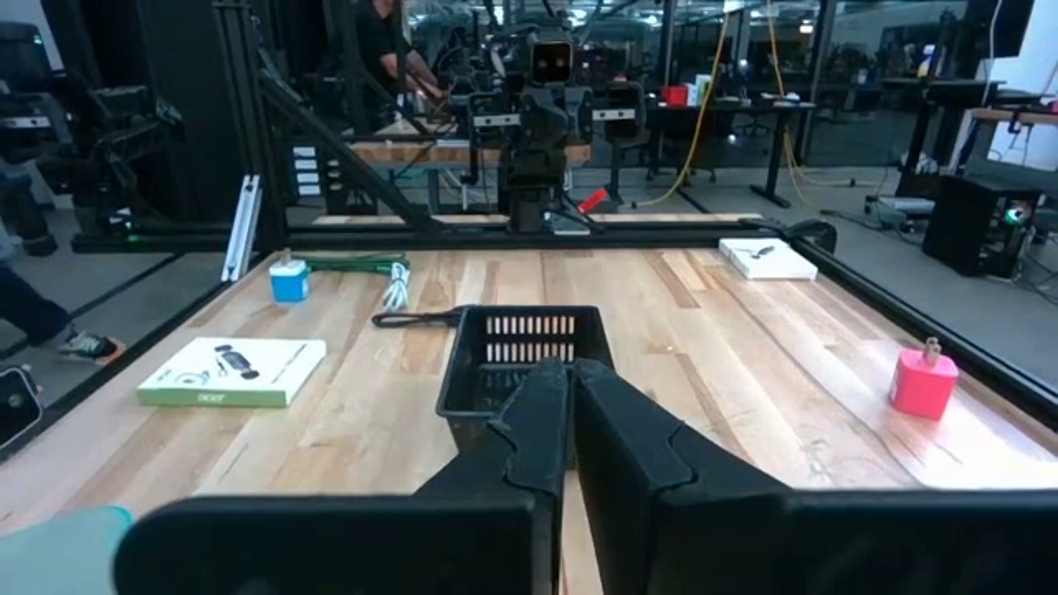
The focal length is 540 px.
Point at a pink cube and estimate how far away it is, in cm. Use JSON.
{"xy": [928, 374], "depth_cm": 38.7}
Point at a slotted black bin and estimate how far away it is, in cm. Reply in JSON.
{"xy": [513, 336], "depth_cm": 45.6}
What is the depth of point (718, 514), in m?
0.05
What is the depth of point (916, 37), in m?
3.67
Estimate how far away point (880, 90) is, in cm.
395.3
